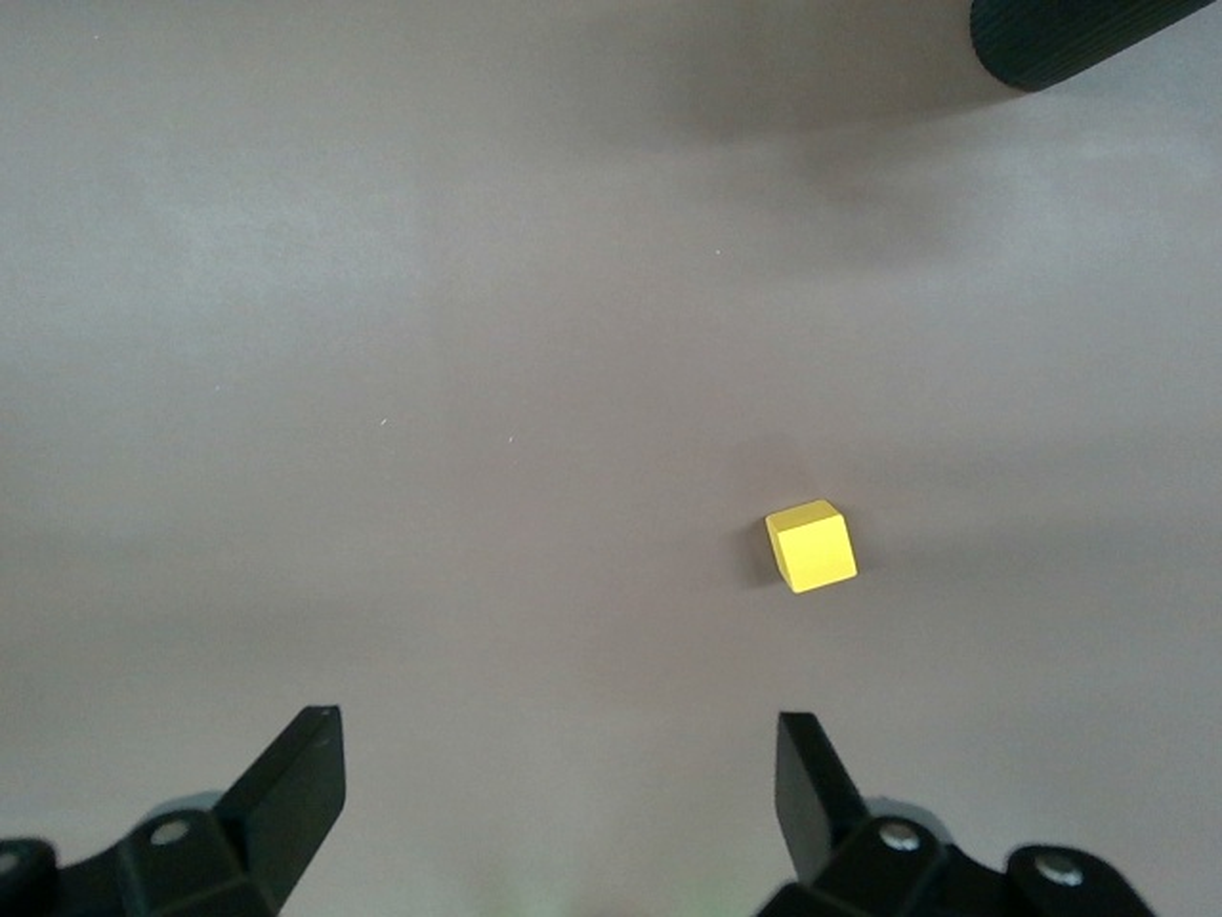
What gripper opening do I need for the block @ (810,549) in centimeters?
5.7 cm.
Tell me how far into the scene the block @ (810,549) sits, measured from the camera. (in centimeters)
54.4 cm.
